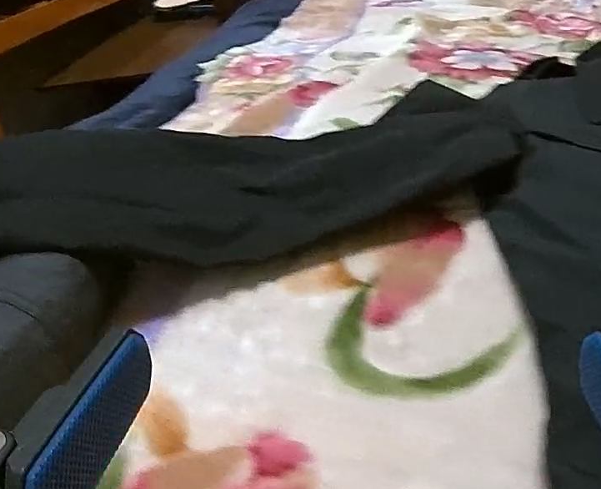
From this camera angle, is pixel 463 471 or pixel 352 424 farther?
pixel 352 424

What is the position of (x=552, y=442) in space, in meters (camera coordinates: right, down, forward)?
(0.097, 0.081, 0.179)

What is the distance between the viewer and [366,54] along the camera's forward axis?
2.196 ft

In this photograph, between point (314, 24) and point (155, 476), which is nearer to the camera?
point (155, 476)

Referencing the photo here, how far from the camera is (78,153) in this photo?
0.950ft

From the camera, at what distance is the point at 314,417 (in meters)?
0.213

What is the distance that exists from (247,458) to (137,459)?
0.158 ft

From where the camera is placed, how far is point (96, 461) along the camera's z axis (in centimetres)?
8.8

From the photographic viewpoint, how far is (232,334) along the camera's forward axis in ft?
0.867

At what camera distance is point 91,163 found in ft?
0.947

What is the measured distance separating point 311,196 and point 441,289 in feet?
0.332

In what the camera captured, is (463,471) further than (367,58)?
No

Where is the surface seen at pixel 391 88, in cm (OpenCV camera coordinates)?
(9.6, -16.7, 53.4)

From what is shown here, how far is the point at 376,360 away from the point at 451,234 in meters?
0.110

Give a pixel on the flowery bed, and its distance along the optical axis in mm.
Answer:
(359,472), 187 mm

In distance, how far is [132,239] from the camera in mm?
270

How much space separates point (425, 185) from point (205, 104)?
13.49 inches

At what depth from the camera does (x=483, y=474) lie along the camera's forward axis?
176mm
